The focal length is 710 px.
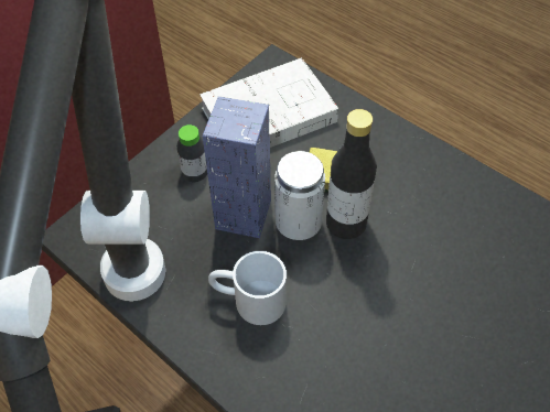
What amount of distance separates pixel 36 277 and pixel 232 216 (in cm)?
40.0

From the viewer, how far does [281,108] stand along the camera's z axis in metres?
1.153

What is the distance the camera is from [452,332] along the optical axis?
3.183 ft

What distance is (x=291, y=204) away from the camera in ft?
3.192

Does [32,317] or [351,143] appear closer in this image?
[32,317]

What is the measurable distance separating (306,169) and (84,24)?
1.242 feet

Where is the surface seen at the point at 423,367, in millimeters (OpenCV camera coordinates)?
(190, 207, 943)

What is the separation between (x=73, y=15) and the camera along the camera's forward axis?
671mm

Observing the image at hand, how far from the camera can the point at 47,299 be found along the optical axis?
693 mm

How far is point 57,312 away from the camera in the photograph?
5.743 feet

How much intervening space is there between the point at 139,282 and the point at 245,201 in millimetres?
184

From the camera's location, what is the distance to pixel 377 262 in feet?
3.379

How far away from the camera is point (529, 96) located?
214.5 centimetres

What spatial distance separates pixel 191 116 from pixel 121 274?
0.338 m

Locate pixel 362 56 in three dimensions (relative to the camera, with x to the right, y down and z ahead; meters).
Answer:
(0.274, -0.470, 2.249)
